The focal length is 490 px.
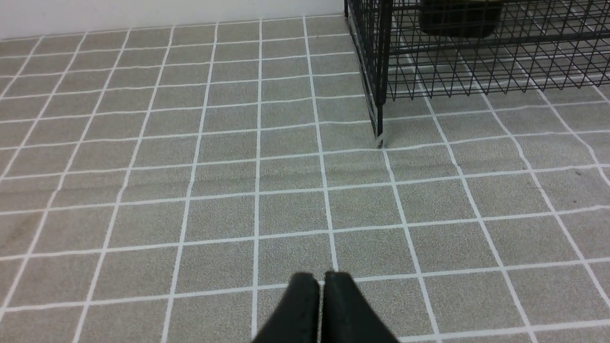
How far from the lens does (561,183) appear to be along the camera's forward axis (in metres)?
0.34

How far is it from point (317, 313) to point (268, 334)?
1.2 cm

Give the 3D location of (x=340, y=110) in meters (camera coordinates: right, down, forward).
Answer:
(0.030, -0.052, 0.415)

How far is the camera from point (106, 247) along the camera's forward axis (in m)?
0.31

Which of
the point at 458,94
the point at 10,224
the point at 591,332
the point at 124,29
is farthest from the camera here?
the point at 124,29

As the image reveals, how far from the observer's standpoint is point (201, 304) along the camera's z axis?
27.4 centimetres

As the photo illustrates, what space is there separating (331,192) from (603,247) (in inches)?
6.73

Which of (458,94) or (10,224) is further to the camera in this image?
(458,94)

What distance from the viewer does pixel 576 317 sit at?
0.26 m

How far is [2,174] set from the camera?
36.9 cm

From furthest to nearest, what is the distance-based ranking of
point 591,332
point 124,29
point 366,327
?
point 124,29
point 591,332
point 366,327

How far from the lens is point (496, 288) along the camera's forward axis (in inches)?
10.78

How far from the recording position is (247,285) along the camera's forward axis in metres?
0.28

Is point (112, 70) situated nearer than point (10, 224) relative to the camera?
No

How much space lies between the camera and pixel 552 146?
36.7cm

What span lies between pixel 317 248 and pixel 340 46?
0.875 feet

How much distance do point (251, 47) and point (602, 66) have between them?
1.088ft

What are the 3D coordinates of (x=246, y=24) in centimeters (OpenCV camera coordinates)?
(-6.4, -16.2, 54.7)

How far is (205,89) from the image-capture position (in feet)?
1.47

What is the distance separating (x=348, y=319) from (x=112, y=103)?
0.40 m

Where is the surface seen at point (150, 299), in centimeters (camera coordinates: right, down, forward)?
(-8.8, 7.3, 27.8)

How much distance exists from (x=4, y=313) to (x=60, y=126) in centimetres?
18.4

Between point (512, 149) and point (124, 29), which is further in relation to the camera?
point (124, 29)
